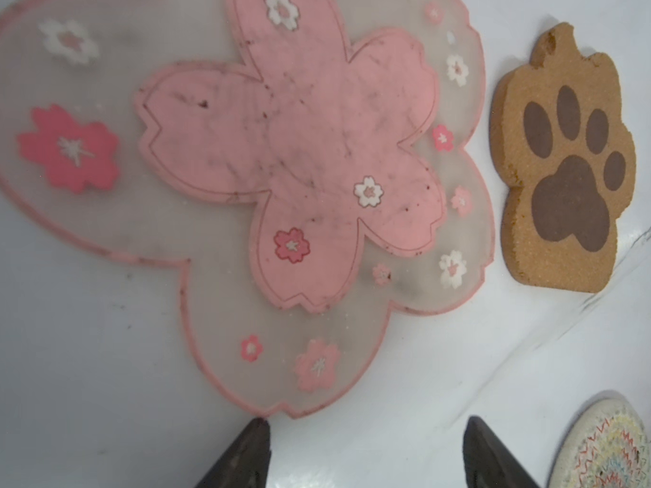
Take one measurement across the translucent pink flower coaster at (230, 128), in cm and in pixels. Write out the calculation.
Physical size ≈ 14.6 cm
Edge pixels: (14, 202), (485, 190)
Size in the image = √((485 − 14)² + (202 − 190)²) = 471 px
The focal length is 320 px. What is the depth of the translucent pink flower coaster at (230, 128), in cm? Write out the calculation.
Depth = focal length × physical size / size in the image = 320 × 14.6 / 471 = 9.9 cm
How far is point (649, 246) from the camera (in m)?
0.217
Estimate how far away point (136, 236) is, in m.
0.081
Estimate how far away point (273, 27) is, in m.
0.095
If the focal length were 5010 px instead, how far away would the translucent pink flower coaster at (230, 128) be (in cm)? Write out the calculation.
Depth = focal length × physical size / size in the image = 5010 × 14.6 / 471 = 155.3 cm
